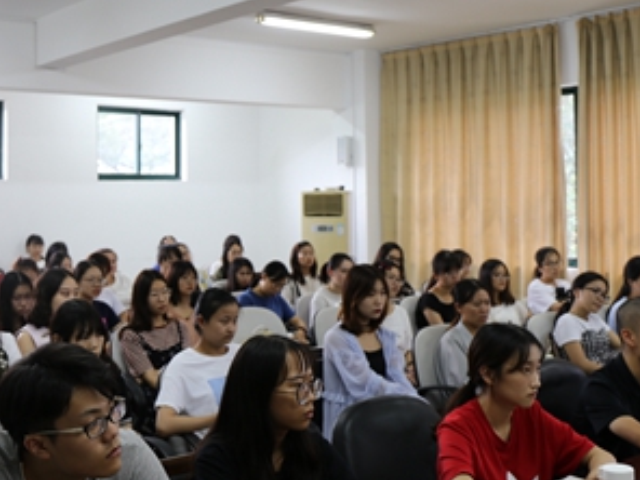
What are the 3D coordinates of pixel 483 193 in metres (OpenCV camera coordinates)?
(1.56, -0.45, 8.58)

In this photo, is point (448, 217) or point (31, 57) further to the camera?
point (448, 217)

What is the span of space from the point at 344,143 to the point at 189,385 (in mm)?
6064

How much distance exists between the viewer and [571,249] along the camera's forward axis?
8.02 metres

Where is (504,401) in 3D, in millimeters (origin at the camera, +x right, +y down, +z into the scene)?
(514, 447, 2537)

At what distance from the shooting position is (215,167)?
35.8 ft

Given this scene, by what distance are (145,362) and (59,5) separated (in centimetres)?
353

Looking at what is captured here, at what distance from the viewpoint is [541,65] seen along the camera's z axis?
8.03m

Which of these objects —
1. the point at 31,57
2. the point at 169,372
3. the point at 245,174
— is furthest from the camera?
the point at 245,174

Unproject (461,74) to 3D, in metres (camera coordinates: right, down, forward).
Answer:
(1.38, -1.63, 8.68)

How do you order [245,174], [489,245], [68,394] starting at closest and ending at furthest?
1. [68,394]
2. [489,245]
3. [245,174]

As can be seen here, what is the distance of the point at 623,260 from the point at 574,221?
599 mm

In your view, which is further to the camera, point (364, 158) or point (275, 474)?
point (364, 158)

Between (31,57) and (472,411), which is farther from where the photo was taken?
(31,57)

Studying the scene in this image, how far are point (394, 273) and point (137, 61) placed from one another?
3.02 metres

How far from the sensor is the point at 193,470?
2.19 meters

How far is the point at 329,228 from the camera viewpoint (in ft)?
30.8

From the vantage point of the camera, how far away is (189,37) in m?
8.20

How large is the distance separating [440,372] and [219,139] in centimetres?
679

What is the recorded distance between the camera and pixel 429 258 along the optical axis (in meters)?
9.03

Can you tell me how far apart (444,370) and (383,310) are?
2.40 ft

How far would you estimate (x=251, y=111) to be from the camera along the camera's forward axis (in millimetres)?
11185

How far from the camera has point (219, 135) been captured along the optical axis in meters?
11.0
